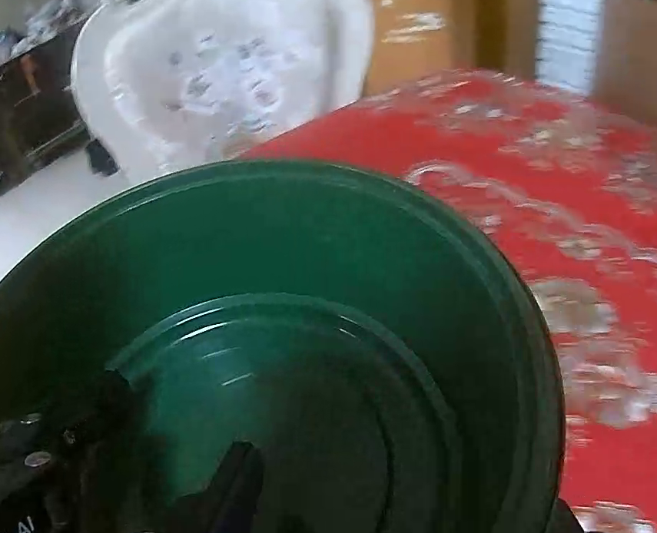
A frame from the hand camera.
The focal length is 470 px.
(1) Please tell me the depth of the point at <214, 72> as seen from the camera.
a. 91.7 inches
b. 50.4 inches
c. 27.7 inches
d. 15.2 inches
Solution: c
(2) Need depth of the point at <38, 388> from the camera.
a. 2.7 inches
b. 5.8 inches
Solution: b
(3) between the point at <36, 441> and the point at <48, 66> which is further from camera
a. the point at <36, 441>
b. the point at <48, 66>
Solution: b
